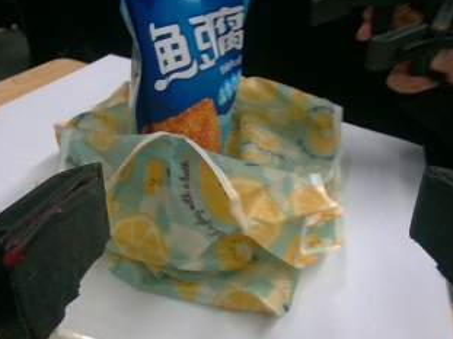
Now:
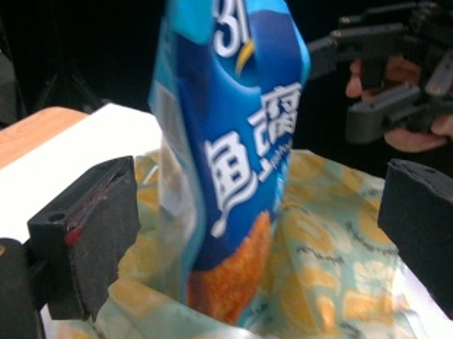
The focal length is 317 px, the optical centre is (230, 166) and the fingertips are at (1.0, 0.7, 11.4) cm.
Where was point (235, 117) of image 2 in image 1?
[176, 14]
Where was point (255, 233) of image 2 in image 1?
[200, 111]
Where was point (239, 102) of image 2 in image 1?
[180, 4]
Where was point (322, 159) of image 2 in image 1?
[276, 83]
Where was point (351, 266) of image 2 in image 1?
[293, 165]
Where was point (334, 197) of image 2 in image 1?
[291, 122]
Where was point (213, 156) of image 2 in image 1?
[157, 33]
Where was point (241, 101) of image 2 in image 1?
[182, 3]
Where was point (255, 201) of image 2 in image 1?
[196, 82]
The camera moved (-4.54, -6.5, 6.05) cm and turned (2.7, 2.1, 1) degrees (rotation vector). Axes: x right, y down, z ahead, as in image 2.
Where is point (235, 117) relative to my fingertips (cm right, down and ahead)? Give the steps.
Same point in image 1: (176, 14)
Lens distortion: small
Without the rotation = (176, 14) rotated by (-2.7, -2.1, -1) degrees = (163, 32)
Parallax in y = 32 - 117 = -85 px
Pixels from centre = 32 - 166 = -134 px
Depth = (focal length * move down - pixels from centre * move ahead) / parallax = (317 * (-6.5) - (-134) * 6.05) / (-85) = (-2060.5 - (-810.7)) / (-85) = -1249.8 / (-85) = 14.7 cm
Right of the camera = (x - centre x) * depth / focal length = (235 - 230) * 14.7 / 317 = 0.2 cm
Down from the camera = (y - centre y) * depth / focal length = (117 - 166) * 14.7 / 317 = -2.3 cm
From the fingertips = (right, down, depth) - fingertips = (0.2, -2.3, 14.7) - (1.0, 0.7, 11.4) = (-0.8, -3.0, 3.3) cm
Between the fingers? no
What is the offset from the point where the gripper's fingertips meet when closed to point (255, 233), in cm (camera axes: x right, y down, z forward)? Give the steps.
Same point in image 1: (200, 111)
Lens distortion: small
Without the rotation = (200, 111) rotated by (-2.7, -2.1, -1) degrees = (188, 127)
Parallax in y = 127 - 233 = -106 px
Pixels from centre = 127 - 166 = -39 px
Depth = (focal length * move down - pixels from centre * move ahead) / parallax = (317 * (-6.5) - (-39) * 6.05) / (-106) = (-2060.5 - (-235.95)) / (-106) = -1824.55 / (-106) = 17.2 cm
Right of the camera = (x - centre x) * depth / focal length = (255 - 230) * 17.2 / 317 = 1.4 cm
Down from the camera = (y - centre y) * depth / focal length = (233 - 166) * 17.2 / 317 = 3.6 cm
From the fingertips = (right, down, depth) - fingertips = (1.4, 3.6, 17.2) - (1.0, 0.7, 11.4) = (0.4, 2.9, 5.8) cm
Between the fingers? no
